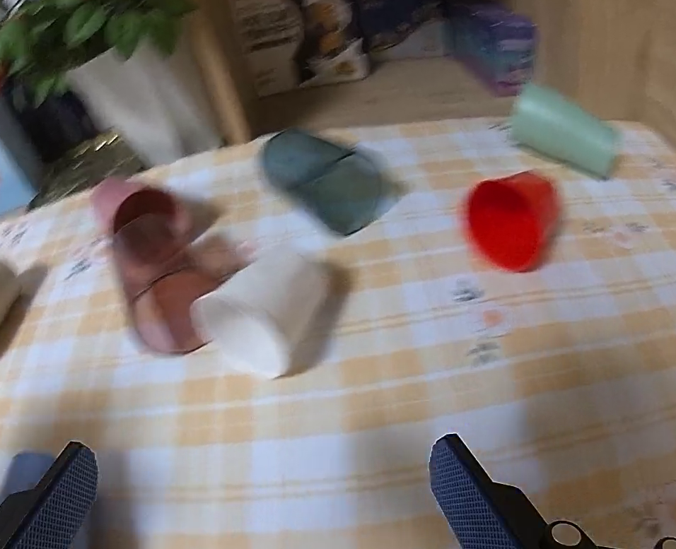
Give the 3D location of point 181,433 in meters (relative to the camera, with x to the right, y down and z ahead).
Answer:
(-0.095, 0.097, 0.243)

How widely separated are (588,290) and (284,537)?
0.861 ft

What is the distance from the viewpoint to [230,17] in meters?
0.525

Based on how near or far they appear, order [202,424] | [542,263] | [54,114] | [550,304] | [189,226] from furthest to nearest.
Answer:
[54,114] > [189,226] > [542,263] > [550,304] > [202,424]

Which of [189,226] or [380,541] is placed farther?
[189,226]

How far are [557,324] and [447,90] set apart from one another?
0.434m

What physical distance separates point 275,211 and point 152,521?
0.271 meters

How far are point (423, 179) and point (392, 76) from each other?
1.067 feet

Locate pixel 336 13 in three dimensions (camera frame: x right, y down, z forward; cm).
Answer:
(1.5, -38.3, 55.8)

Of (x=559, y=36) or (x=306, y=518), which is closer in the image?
(x=306, y=518)

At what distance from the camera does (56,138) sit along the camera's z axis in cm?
62.2

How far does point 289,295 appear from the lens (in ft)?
0.819

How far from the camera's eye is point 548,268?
0.302 meters

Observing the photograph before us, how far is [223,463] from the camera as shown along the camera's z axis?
0.745 ft

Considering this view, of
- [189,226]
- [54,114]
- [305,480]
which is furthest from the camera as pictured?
[54,114]

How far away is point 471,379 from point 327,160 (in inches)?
7.18

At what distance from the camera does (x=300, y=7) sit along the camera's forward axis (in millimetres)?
545

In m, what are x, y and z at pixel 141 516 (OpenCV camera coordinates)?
(-0.110, 0.139, 0.205)

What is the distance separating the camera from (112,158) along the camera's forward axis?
590 millimetres

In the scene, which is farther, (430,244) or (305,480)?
(430,244)

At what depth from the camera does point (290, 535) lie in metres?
0.195

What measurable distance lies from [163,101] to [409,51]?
0.439 meters

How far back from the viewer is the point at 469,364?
0.256m
